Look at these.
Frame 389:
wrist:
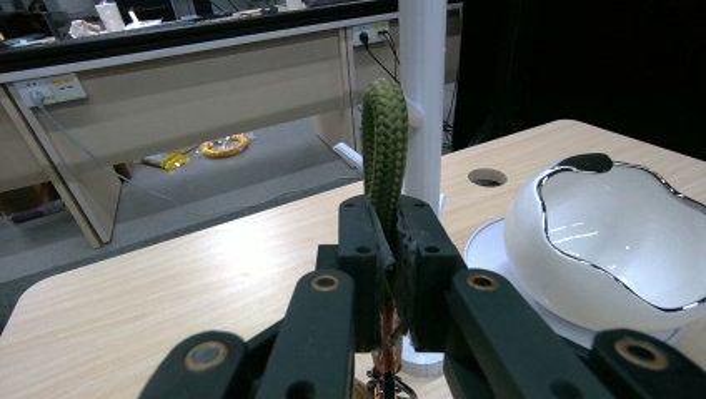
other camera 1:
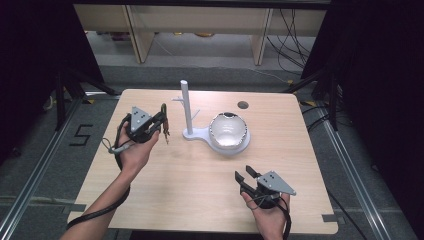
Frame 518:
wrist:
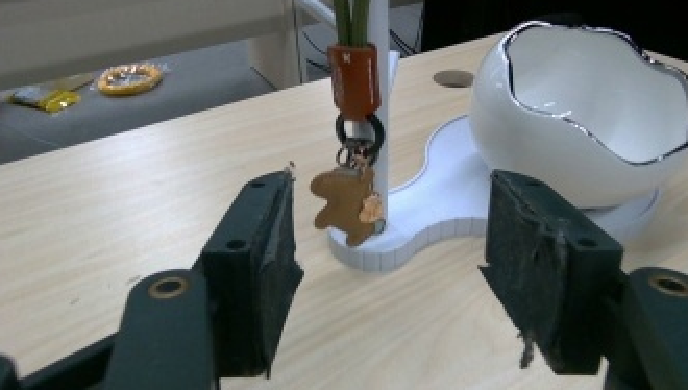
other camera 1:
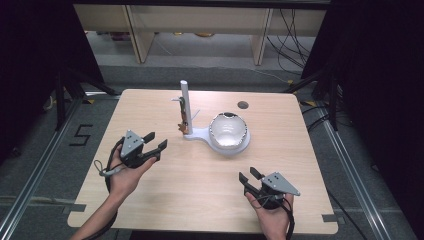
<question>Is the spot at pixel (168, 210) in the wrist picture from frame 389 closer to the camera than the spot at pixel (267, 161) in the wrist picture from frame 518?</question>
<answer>No</answer>
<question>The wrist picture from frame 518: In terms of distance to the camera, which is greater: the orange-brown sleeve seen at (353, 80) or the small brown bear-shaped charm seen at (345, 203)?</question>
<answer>small brown bear-shaped charm</answer>
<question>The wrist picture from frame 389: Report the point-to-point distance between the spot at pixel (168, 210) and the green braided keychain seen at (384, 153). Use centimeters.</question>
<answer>177.3</answer>
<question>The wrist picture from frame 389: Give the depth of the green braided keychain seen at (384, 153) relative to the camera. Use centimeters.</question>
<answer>9.3</answer>
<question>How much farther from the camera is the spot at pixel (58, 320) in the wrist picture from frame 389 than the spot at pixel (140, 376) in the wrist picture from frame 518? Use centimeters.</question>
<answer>27.7</answer>
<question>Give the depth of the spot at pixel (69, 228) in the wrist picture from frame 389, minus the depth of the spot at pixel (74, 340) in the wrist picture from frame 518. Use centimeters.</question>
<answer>133.6</answer>
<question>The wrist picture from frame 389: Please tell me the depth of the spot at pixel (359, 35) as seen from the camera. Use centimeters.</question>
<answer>154.6</answer>
